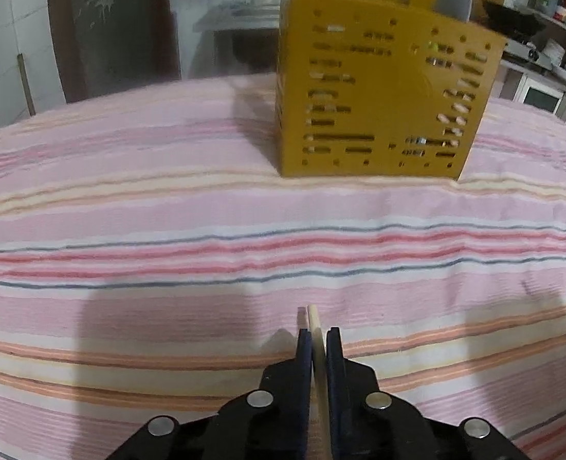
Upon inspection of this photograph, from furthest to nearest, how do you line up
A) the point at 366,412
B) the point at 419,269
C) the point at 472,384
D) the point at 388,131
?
the point at 388,131
the point at 419,269
the point at 472,384
the point at 366,412

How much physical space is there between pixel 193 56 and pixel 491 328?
5.143 feet

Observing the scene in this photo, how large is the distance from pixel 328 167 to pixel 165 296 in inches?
5.51

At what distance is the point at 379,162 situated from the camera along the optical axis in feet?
0.735

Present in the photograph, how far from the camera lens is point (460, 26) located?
14.9cm

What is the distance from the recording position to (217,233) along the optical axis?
0.605 ft

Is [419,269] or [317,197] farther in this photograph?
[317,197]

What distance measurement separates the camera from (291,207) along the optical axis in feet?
0.655

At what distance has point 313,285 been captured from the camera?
159 millimetres

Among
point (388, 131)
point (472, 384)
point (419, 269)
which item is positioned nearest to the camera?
point (472, 384)

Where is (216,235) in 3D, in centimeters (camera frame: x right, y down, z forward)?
(-3.9, 0.3, 18.3)

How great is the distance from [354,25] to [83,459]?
260 mm

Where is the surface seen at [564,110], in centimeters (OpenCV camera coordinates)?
(123.8, -59.8, 93.8)

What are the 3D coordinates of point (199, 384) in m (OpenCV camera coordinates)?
(-0.038, 0.066, 0.124)

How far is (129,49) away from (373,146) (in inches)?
60.16

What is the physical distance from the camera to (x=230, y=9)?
98.2 centimetres

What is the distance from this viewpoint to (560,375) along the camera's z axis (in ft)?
0.371

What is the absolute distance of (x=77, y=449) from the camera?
95mm

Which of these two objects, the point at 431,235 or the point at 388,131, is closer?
the point at 431,235

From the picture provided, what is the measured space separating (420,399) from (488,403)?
3.8 centimetres

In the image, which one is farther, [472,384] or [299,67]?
[299,67]

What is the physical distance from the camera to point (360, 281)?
16.1 cm

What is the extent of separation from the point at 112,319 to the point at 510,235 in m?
0.260
